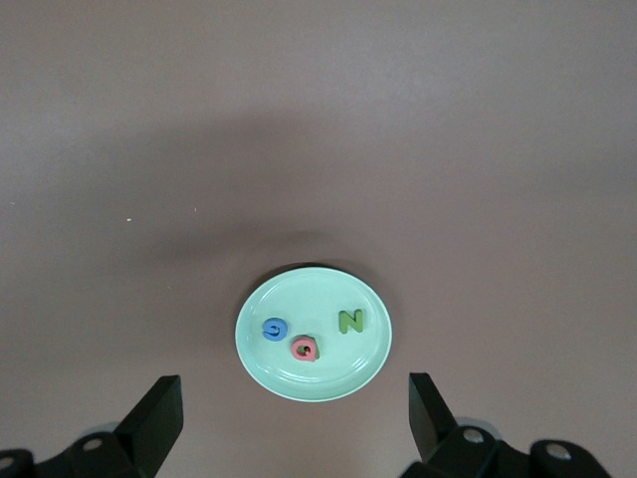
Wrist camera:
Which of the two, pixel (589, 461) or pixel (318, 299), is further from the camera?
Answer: The farther one is pixel (318, 299).
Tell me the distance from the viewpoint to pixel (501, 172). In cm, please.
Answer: Close to 45.0 cm.
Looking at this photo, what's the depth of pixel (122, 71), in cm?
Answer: Pixel (122, 71) sits about 40.8 cm away.
